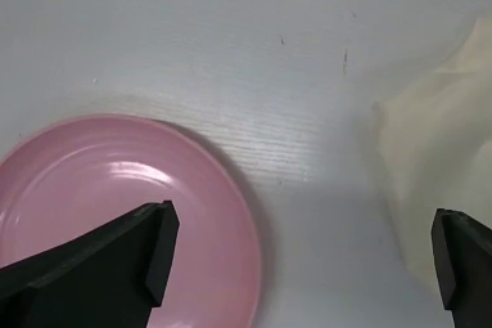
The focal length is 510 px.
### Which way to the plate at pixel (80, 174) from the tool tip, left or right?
Left, no doubt.

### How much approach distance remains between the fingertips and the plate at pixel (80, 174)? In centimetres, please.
12.9 cm in the pointing direction.

